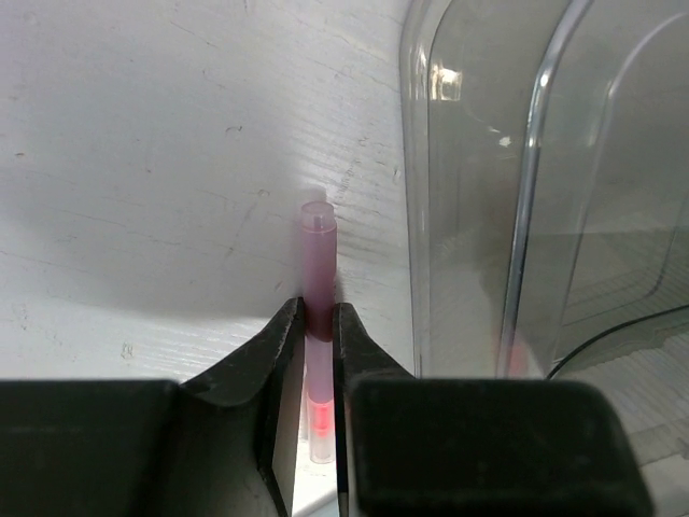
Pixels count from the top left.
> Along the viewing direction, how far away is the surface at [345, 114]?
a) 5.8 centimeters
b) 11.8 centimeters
b
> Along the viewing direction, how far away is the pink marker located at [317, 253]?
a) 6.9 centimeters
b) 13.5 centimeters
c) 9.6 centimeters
b
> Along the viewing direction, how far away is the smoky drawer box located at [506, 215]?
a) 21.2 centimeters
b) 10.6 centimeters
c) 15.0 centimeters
c
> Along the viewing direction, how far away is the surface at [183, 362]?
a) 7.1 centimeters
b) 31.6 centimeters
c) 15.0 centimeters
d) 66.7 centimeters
c
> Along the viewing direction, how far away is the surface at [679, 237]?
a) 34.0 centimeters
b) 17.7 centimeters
b
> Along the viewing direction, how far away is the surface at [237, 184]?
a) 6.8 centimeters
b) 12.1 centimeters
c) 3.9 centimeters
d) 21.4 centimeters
b
